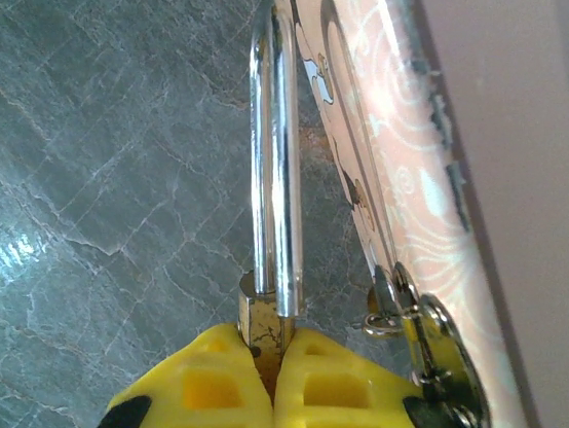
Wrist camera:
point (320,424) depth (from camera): 2.3 inches
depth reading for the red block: Not visible
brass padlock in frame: True
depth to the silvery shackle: 3.0 inches
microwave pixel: Microwave not visible
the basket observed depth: No basket visible
